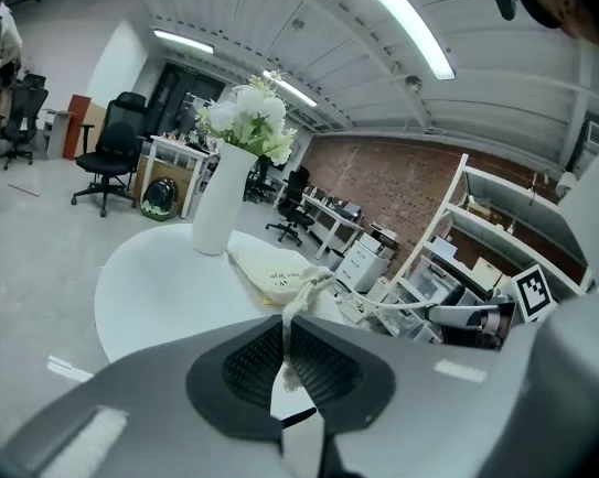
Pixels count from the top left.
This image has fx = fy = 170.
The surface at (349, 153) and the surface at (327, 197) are 4 feet apart.
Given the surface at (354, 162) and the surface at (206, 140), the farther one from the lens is the surface at (354, 162).
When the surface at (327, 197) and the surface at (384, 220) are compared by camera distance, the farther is the surface at (327, 197).
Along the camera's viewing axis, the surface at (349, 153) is 11 feet out.
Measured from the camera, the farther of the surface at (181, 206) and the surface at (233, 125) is the surface at (181, 206).
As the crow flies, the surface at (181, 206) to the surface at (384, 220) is 9 feet.
